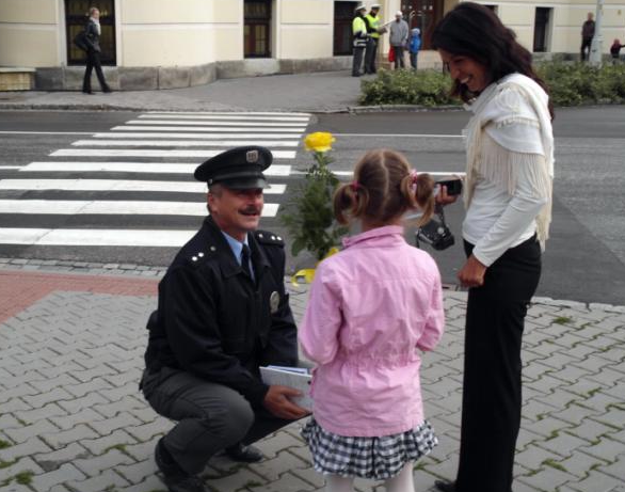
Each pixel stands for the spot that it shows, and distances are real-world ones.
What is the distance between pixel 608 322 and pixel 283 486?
3312 millimetres

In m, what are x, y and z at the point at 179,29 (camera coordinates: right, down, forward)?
(-3.22, -5.25, 22.62)

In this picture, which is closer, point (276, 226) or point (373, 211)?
point (373, 211)

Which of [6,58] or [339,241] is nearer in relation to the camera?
[339,241]

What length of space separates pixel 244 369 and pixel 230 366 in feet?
0.25

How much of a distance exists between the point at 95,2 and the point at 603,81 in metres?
12.3

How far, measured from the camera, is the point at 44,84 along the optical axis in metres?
22.2

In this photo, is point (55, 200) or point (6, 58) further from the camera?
point (6, 58)

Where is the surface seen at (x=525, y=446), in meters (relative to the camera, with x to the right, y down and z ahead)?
(1.03, 0.97, 4.54)

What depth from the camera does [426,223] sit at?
11.4 feet

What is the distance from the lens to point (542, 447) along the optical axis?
4.53 m

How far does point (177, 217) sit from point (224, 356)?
20.3ft

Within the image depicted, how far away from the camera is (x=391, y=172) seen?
10.2 feet

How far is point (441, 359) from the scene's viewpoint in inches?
225

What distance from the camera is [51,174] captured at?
39.9 feet

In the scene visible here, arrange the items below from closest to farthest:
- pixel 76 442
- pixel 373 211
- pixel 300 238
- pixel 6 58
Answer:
pixel 373 211
pixel 300 238
pixel 76 442
pixel 6 58

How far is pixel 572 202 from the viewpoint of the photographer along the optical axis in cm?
1078

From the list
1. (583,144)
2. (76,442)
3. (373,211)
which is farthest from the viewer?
(583,144)

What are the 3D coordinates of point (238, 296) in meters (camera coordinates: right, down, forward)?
(-0.31, 0.21, 3.85)

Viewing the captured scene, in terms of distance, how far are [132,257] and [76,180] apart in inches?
147

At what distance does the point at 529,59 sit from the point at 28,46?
20428 millimetres

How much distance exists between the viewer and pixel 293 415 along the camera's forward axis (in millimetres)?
3766

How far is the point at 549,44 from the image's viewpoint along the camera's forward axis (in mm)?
33534
